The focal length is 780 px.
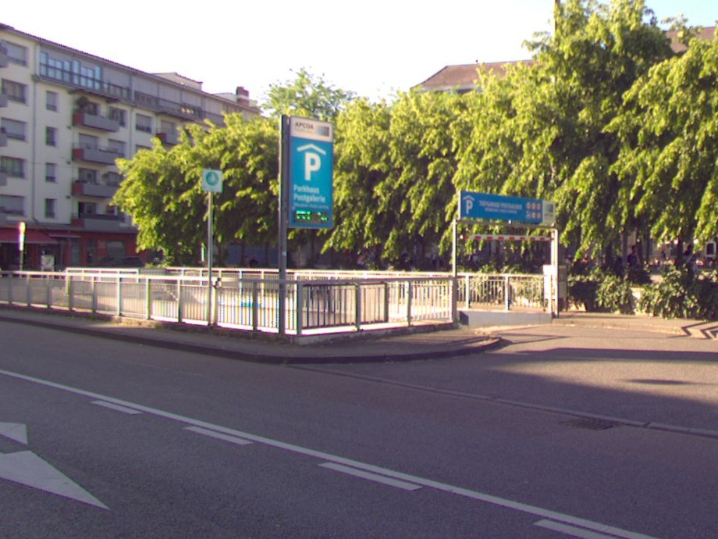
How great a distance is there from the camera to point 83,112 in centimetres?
6813

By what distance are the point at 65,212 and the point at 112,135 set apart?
7.99m

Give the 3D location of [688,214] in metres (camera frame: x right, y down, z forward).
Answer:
(7.30, -1.18, 16.37)

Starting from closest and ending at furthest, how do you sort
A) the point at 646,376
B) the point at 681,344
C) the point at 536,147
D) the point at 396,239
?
the point at 646,376 → the point at 681,344 → the point at 536,147 → the point at 396,239

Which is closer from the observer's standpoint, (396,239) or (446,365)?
(446,365)

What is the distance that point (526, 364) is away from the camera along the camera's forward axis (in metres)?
11.6

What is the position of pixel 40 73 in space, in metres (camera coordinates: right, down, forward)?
(-24.55, -15.02, 65.43)

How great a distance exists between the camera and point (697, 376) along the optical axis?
999cm

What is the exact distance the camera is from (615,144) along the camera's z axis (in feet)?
59.1

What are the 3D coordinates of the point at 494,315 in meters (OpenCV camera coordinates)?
(3.59, 1.19, 20.24)

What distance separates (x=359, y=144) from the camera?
2935 centimetres

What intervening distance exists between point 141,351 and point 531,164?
10.6 meters

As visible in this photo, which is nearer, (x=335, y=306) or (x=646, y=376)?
(x=646, y=376)

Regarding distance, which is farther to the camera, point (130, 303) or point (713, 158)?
point (130, 303)

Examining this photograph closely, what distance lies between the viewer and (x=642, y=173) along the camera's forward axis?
16934mm

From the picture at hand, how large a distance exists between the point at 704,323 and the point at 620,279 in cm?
456

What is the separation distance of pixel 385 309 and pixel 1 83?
185ft

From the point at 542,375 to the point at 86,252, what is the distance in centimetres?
6476

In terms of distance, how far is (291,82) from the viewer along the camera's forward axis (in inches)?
2055

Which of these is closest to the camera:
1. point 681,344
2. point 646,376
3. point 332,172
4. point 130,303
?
point 646,376

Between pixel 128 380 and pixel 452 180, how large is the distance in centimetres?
1721

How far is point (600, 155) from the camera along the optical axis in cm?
1826

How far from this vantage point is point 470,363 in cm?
1172
